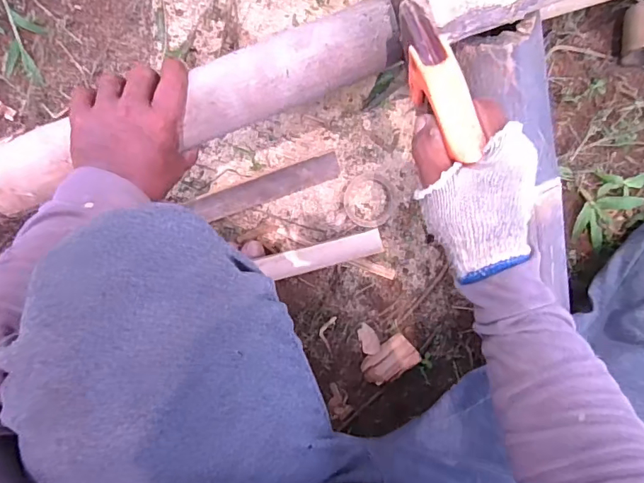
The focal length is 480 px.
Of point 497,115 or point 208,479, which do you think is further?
point 497,115

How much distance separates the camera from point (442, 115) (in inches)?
13.52

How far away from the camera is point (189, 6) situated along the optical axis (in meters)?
0.61

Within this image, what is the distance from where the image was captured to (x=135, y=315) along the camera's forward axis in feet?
0.66

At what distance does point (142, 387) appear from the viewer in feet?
0.67

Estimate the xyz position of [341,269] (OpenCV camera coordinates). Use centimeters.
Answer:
(2.6, 3.7, 62.5)

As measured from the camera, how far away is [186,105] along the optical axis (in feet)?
1.46

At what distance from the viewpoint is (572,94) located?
627mm

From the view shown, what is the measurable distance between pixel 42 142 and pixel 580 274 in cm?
63.7

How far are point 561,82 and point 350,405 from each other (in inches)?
20.06

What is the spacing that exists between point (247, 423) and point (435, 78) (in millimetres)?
267

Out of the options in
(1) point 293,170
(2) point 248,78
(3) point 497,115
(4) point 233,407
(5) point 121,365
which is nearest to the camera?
(5) point 121,365

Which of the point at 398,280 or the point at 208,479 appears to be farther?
the point at 398,280

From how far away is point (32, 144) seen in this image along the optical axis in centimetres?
45.2

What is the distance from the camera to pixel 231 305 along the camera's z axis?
0.744ft

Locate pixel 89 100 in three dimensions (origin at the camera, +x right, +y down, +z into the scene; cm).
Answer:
(-20.4, -12.4, 43.4)

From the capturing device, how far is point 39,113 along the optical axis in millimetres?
593

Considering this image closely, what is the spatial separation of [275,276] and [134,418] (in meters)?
0.39

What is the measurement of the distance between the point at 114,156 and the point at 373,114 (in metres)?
0.33

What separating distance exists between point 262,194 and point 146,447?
40.3 cm

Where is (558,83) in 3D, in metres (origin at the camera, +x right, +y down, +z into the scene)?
(0.313, -0.208, 0.626)

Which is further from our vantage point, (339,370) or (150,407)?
(339,370)

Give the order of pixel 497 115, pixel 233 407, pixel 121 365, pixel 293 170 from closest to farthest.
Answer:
pixel 121 365 → pixel 233 407 → pixel 497 115 → pixel 293 170
